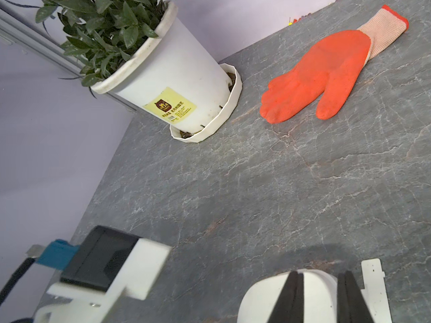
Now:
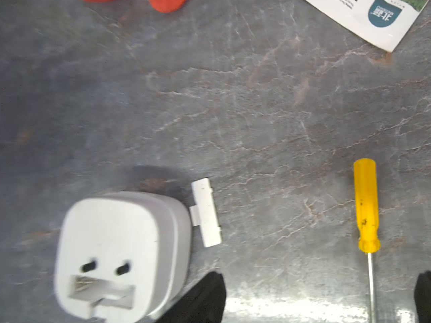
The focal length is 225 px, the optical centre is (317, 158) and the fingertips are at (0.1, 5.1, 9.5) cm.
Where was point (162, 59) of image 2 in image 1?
[322, 152]
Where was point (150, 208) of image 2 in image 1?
[323, 279]
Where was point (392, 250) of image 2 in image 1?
out of view
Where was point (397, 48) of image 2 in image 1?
out of view
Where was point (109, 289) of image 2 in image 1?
out of view
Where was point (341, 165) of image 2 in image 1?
out of view
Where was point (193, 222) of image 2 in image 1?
[368, 307]
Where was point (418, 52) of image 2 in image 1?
out of view
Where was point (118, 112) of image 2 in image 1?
[286, 200]
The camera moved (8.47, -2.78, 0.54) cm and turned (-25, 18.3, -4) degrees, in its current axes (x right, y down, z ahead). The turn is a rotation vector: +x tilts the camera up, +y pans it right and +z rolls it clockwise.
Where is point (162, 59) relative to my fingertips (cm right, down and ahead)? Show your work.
Match in image 1: (322, 152)
Lens distortion: small
Corrected for the turn = (322, 152) rotated by (25, -18.3, 4) degrees = (247, 39)
Parallax in x = 247 - 162 = 85 px
Pixels from centre = 247 - 317 = -70 px
Depth = (focal length * move right - pixels from centre * move ahead) / parallax = (225 * 8.47 - (-70) * 0.54) / 85 = (1905.75 - (-37.8)) / 85 = 1943.55 / 85 = 22.9 cm
Right of the camera: about -15.8 cm
Down from the camera: about -9.5 cm
Offset = (right, down, depth) - fingertips = (-15.8, -9.5, 22.9) - (0.1, 5.1, 9.5) = (-15.9, -14.6, 13.4) cm
Between the fingers? no
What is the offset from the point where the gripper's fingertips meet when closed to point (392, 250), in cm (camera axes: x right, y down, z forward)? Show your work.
Match in image 1: out of view, so can't triangulate
Depth: about 18.7 cm
Right of the camera: about 6.2 cm
Down from the camera: about 7.1 cm
Offset = (right, down, depth) - fingertips = (6.2, 7.1, 18.7) - (0.1, 5.1, 9.5) = (6.1, 2.0, 9.2) cm
Between the fingers? no
